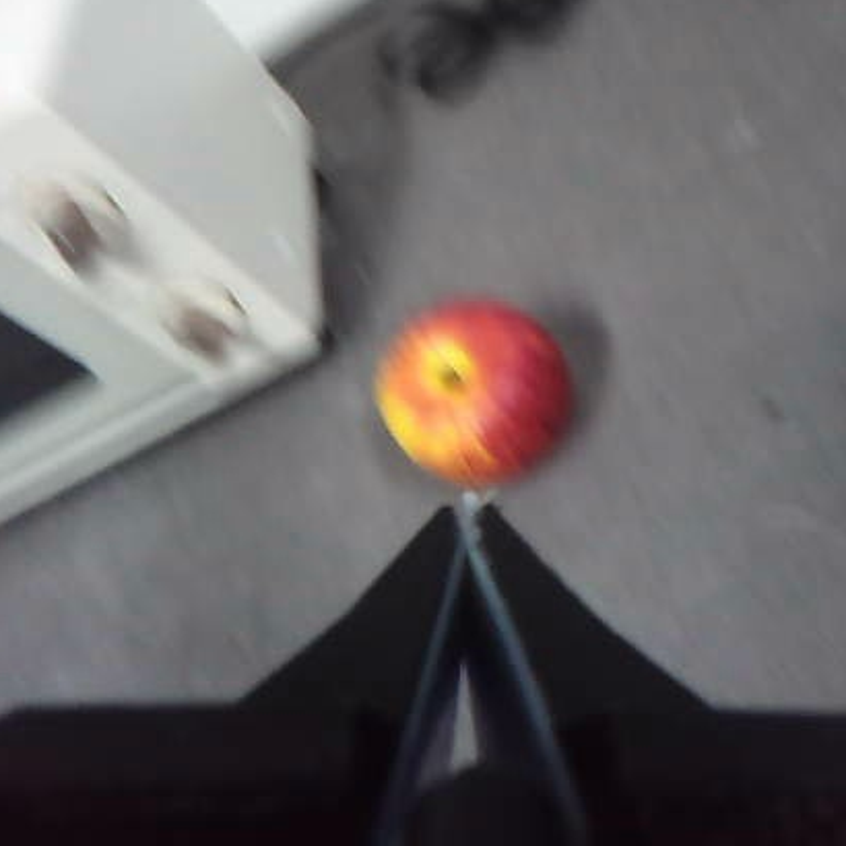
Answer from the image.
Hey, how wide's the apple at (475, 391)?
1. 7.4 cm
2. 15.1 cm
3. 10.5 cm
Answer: 1
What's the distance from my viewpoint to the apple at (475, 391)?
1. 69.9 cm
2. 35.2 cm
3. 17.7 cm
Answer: 2
